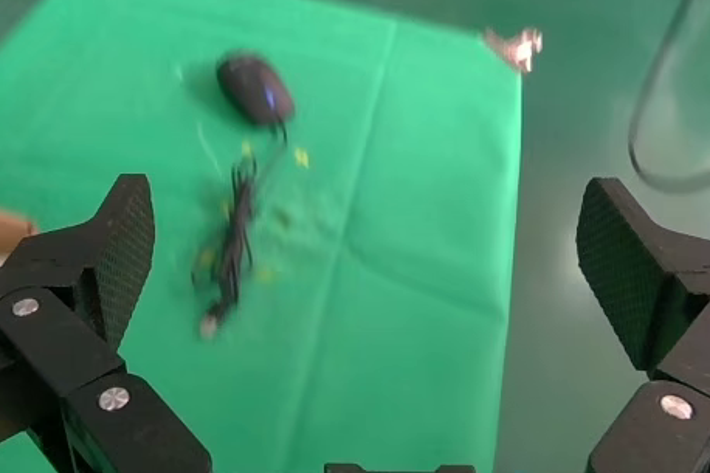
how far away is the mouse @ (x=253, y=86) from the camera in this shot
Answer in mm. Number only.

733

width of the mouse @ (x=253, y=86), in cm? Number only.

6.0

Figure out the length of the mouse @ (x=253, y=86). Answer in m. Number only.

0.098

